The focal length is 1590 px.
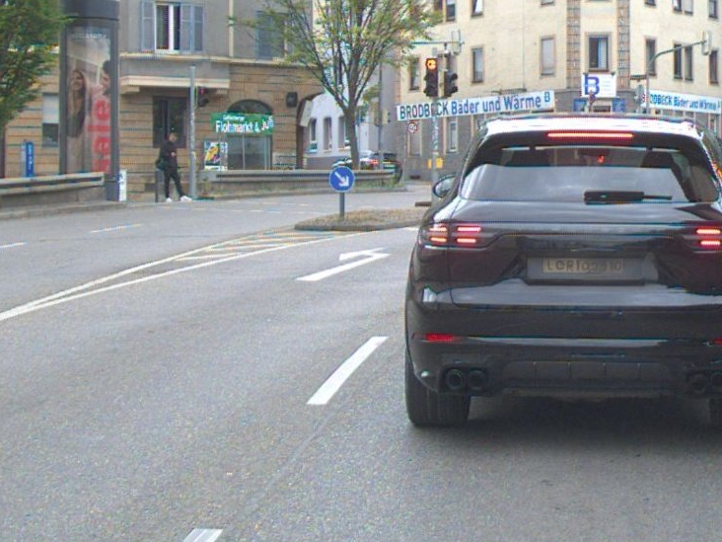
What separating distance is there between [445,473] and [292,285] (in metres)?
9.25

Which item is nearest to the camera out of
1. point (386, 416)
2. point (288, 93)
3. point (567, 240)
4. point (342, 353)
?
point (567, 240)

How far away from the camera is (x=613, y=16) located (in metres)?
72.6

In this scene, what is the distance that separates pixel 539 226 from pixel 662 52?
64355 mm

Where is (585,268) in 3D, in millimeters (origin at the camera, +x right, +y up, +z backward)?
(1084, 8, -7679)

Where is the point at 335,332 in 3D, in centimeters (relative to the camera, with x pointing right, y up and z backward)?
(-19, -46, -1273)

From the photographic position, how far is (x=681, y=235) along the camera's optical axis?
764 cm

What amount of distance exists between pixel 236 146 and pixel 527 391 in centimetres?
5522

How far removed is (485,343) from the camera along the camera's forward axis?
25.8ft

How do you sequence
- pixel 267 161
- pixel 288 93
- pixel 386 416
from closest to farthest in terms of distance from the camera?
pixel 386 416
pixel 267 161
pixel 288 93

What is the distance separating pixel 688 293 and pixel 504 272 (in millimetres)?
935

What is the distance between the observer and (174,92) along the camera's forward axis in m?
60.6

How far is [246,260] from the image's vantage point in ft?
64.6

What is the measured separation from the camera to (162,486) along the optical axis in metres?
7.38

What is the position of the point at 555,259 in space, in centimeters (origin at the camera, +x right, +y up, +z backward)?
(94, 5, -773)

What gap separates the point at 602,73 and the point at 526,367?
66.5 m

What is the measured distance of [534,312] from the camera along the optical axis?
25.2ft

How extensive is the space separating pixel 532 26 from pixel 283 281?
60.3m

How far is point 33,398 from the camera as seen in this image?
997cm

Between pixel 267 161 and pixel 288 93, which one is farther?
pixel 288 93

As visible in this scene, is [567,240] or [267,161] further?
[267,161]

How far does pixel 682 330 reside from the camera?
24.9 ft

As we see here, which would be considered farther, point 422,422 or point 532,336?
point 422,422
